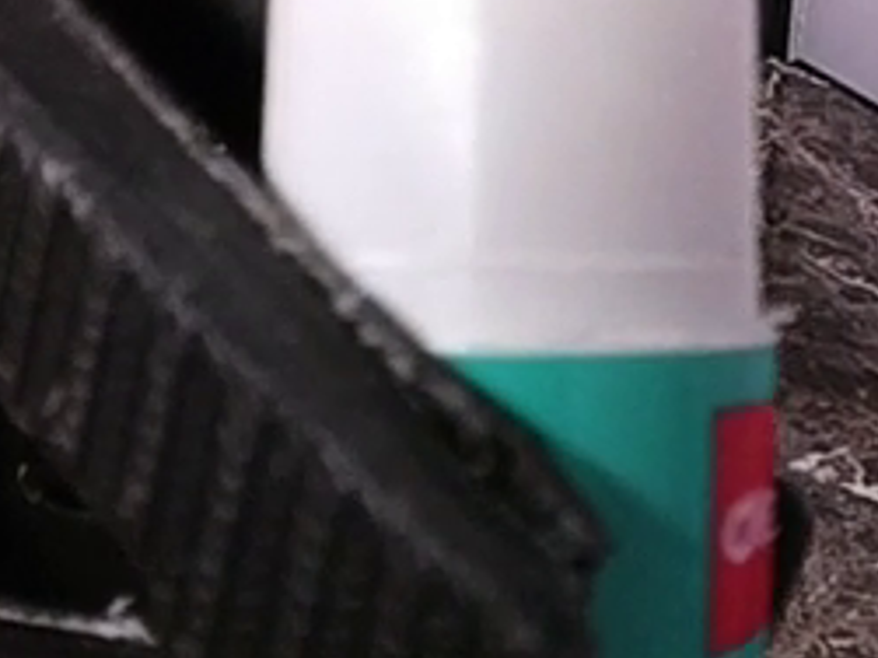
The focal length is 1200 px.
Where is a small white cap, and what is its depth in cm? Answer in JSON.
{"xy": [512, 15], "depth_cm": 4.3}
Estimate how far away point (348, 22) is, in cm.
4.4
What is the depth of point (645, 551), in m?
0.045
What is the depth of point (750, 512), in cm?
4.8
